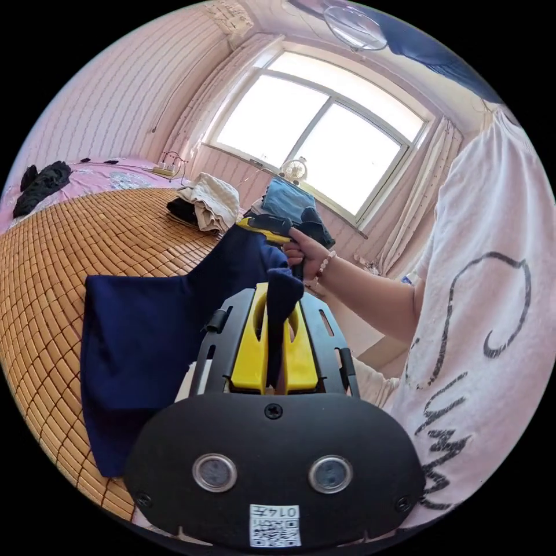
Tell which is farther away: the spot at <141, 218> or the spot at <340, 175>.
The spot at <340, 175>.
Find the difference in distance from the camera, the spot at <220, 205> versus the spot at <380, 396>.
382 mm.
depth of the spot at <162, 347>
211 mm.
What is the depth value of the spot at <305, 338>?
80 mm.
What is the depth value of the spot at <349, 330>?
1326 mm.
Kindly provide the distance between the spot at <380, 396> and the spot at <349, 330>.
1221 mm.
